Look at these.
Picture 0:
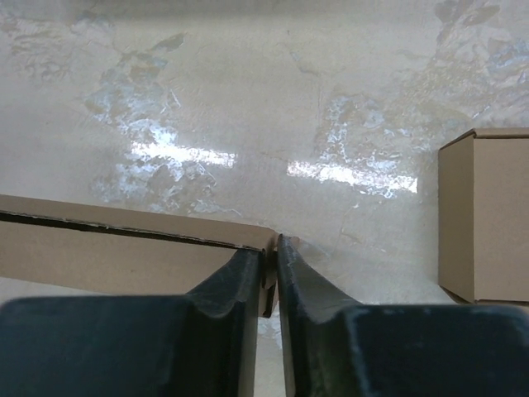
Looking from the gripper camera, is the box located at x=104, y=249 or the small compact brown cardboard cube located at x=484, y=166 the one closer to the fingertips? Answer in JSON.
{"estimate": "box"}
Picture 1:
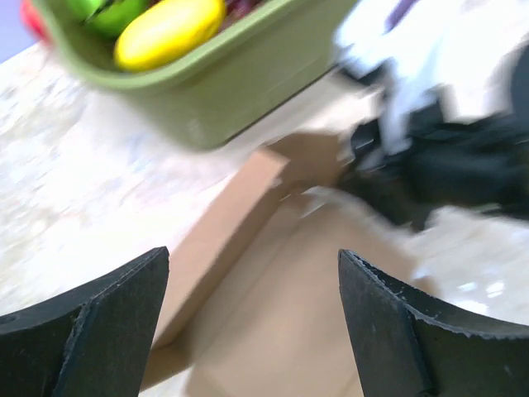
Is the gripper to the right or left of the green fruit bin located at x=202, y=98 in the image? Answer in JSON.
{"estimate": "right"}
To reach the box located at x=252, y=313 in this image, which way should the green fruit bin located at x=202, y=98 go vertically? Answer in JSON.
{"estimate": "down"}
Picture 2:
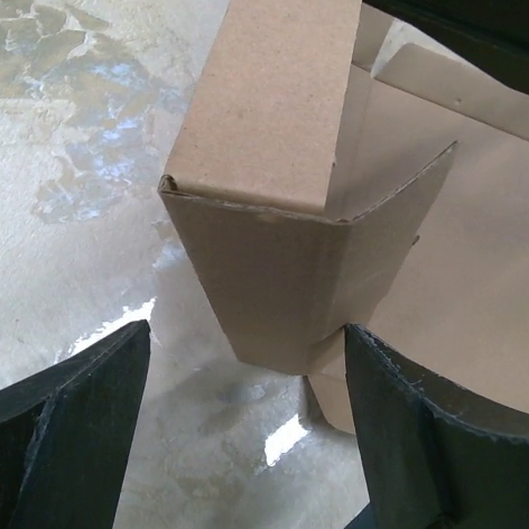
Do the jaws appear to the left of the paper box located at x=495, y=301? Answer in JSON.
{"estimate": true}
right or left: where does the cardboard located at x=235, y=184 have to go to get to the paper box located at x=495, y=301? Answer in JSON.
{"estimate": "right"}
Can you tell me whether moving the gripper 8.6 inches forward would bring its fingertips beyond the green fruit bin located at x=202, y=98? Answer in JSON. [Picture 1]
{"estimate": true}
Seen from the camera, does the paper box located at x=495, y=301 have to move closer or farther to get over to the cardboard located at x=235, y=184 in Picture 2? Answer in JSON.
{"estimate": "closer"}
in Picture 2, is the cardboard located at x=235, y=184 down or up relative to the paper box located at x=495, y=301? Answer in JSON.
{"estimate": "up"}
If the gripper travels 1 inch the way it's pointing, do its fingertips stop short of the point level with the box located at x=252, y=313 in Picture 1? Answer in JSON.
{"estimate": true}
